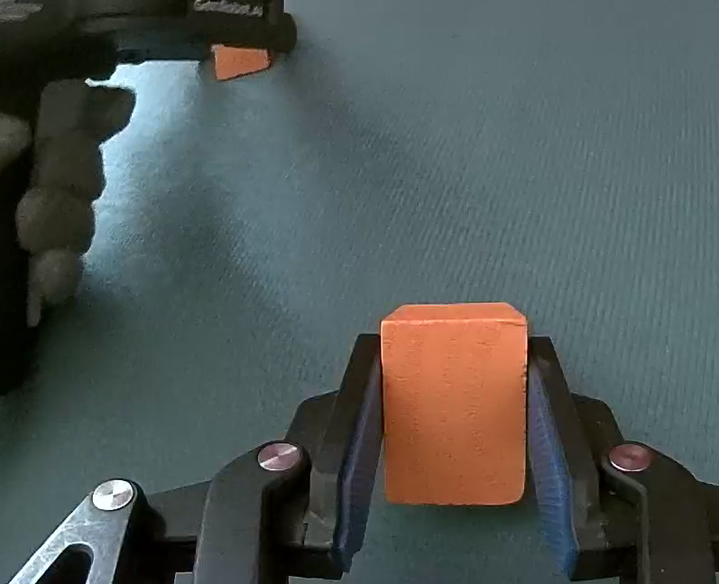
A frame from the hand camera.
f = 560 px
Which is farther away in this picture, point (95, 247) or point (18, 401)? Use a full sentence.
When point (95, 247) and point (18, 401) are compared by camera distance, the farther is point (95, 247).
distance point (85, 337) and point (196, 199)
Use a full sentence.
The distance of point (85, 337) from point (196, 199) is about 6.9 centimeters.
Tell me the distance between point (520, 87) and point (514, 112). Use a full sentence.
The real-world distance between point (520, 87) and point (514, 112) is approximately 1.6 centimeters.
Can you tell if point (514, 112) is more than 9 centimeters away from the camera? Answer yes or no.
yes
